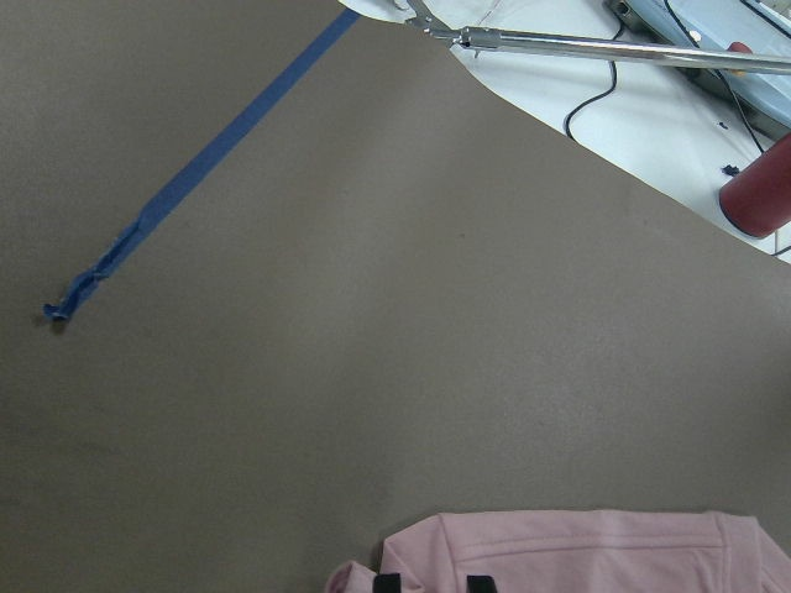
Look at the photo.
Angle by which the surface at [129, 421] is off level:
0°
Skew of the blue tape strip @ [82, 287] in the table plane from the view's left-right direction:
66°
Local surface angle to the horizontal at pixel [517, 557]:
1°
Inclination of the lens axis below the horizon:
55°
